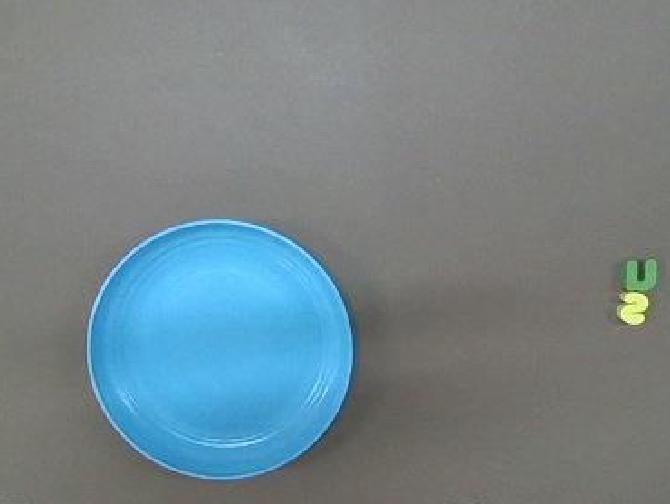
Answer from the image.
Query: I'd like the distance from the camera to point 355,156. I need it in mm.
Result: 529 millimeters
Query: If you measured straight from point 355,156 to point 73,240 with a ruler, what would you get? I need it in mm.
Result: 224 millimeters
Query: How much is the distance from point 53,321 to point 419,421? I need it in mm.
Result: 296 millimeters
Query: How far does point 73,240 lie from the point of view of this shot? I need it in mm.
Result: 525 millimeters
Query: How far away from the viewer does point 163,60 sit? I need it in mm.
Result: 513 millimeters
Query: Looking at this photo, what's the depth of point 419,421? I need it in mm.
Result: 555 millimeters
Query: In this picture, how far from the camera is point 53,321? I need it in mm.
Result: 531 millimeters
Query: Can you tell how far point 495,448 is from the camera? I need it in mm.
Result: 561 millimeters
